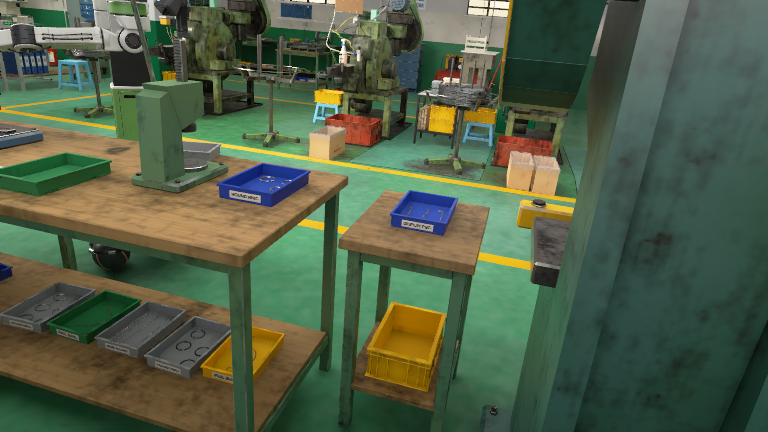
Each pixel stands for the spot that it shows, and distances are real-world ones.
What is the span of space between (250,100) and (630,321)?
7.28 metres

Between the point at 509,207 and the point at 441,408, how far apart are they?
272.2 cm

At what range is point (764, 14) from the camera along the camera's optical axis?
727mm

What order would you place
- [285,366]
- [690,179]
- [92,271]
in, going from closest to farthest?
1. [690,179]
2. [285,366]
3. [92,271]

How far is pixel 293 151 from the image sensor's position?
5169 millimetres

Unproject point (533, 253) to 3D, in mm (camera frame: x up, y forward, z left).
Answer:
(-97, 1246, -388)

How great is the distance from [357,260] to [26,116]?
6.09 m

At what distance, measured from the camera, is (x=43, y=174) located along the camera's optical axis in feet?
4.77

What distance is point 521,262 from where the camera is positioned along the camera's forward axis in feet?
10.03

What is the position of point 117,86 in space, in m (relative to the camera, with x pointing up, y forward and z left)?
(0.649, 2.409, 1.336)

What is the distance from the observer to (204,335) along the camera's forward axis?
178.0 centimetres

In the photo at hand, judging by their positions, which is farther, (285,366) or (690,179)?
(285,366)

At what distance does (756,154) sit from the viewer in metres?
0.79

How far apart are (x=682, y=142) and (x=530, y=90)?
0.971 feet

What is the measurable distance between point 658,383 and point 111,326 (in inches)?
67.38

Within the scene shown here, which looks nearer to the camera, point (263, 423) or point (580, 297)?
point (580, 297)

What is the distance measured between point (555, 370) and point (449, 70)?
391.61 inches

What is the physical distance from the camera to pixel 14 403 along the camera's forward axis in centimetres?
167.8

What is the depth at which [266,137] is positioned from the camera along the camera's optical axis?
5380 millimetres

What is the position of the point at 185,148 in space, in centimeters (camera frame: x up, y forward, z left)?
(25.7, 182.8, 75.5)

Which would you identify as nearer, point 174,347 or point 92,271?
point 174,347

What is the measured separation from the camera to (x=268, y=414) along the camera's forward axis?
146.3 centimetres

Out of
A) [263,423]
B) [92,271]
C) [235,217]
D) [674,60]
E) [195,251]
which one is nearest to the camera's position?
[674,60]
